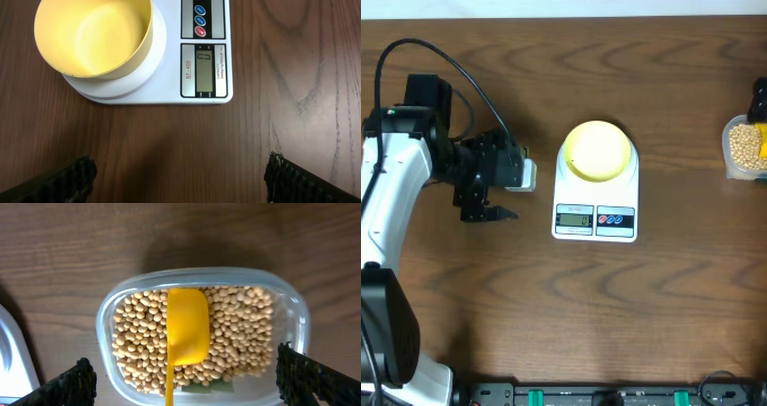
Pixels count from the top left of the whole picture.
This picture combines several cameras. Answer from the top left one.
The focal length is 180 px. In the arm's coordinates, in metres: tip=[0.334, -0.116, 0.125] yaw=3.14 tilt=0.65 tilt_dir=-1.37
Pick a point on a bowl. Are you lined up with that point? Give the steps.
Bowl: pixel (92, 36)
Going straight down, the gripper lands at: (197, 148)
Offset right in the image ≈ -0.120 m
Offset up in the image ≈ 0.130 m
Image right, in the arm's axes = (cos(yaw), sin(yaw)) = (cos(3.14), sin(3.14)) = (-1.000, 0.002)
Image up, in the arm's axes = (-sin(yaw), cos(yaw)) = (-0.002, -1.000)
Move = offset right × image right + offset up × image up = -0.120 × (-1.000, 0.002) + 0.130 × (-0.002, -1.000) = (0.120, -0.130) m
New position = tip + move = (0.334, -0.116) + (0.120, -0.130) = (0.454, -0.246) m
Length of the move = √(0.120² + (-0.130)²) = 0.177 m
Lined up (within 0.02 m)? 0.177 ≥ 0.02, so no
